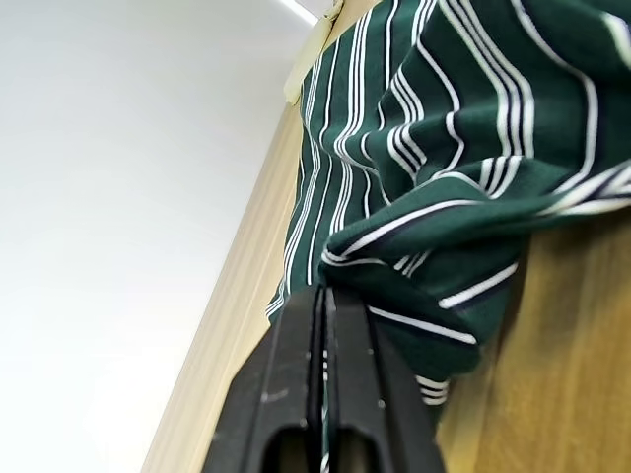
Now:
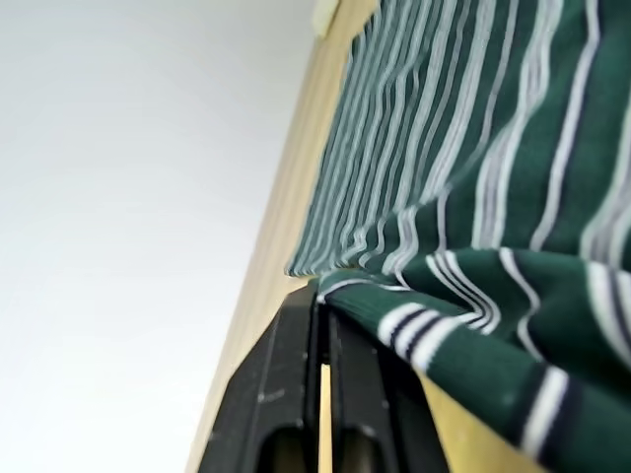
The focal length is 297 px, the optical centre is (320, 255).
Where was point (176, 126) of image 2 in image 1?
[114, 153]
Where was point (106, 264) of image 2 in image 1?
[17, 295]
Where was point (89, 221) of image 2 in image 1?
[2, 246]
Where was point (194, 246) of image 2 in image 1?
[123, 277]
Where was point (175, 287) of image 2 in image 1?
[97, 321]
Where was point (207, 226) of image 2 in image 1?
[140, 255]
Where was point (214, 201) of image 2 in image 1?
[150, 230]
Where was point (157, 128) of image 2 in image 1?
[92, 154]
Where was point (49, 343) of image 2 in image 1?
out of view
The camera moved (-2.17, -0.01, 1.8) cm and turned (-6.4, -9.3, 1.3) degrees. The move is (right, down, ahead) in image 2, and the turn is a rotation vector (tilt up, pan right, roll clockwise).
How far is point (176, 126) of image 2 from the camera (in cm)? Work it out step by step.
Match in image 1: (114, 153)
Lens distortion: small
Without the rotation = (114, 153) rotated by (6.4, 9.3, -1.3) degrees = (169, 130)
Parallax in x = 169 - 176 = -7 px, too small to triangulate
Depth ~ 59.0 cm
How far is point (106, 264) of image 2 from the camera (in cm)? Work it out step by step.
Match in image 1: (17, 295)
Lens distortion: small
Without the rotation = (17, 295) rotated by (6.4, 9.3, -1.3) degrees = (105, 264)
Parallax in x = 105 - 106 = -1 px, too small to triangulate
Depth ~ 53.6 cm
